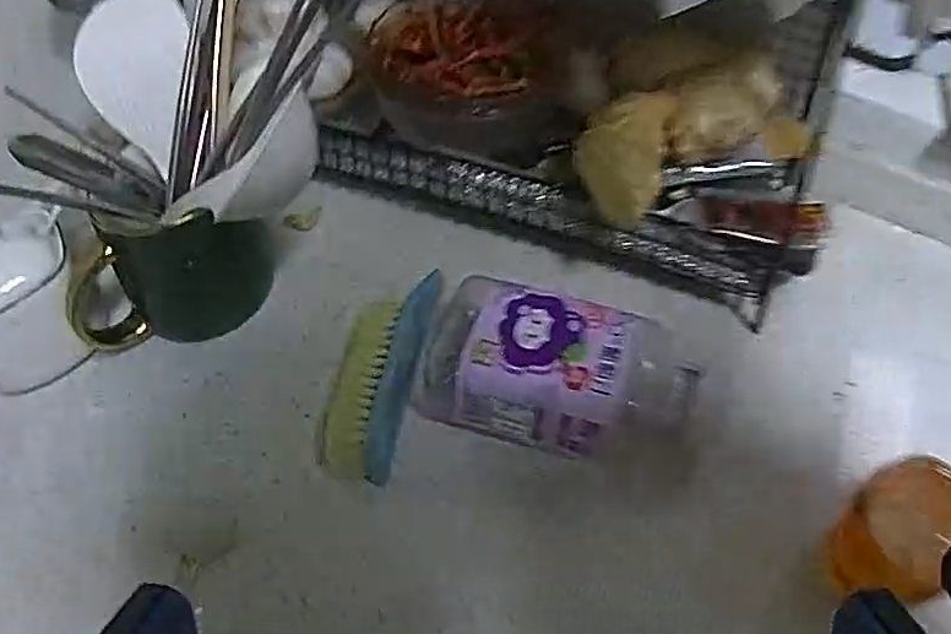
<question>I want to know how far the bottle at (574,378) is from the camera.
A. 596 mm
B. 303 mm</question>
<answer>B.</answer>
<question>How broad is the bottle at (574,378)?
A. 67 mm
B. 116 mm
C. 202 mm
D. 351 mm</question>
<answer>A.</answer>
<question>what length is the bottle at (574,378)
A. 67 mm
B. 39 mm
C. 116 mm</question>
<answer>C.</answer>
